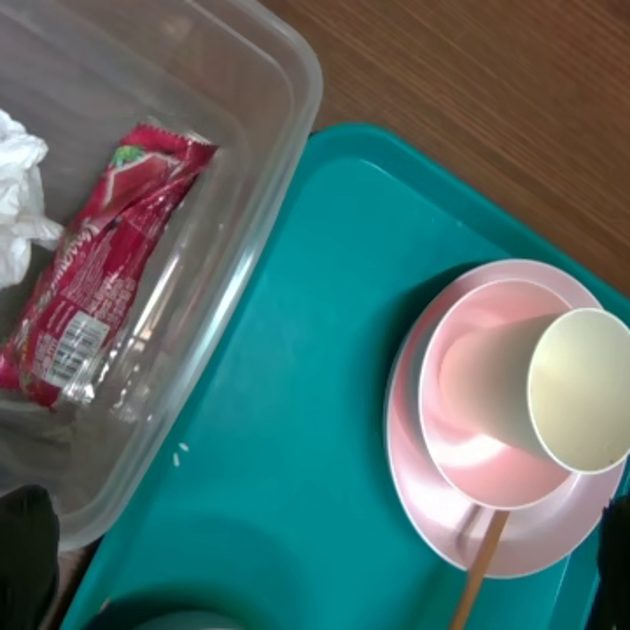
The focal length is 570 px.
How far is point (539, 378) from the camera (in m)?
0.25
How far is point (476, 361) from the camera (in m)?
0.29
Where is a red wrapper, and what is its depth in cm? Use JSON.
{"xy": [93, 263], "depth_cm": 24.2}
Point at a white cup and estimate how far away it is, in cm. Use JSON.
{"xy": [588, 389], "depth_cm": 26.1}
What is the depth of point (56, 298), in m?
0.23
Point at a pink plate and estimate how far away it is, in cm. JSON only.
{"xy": [504, 524], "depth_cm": 32.3}
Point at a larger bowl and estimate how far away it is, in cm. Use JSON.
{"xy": [469, 459], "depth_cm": 33.2}
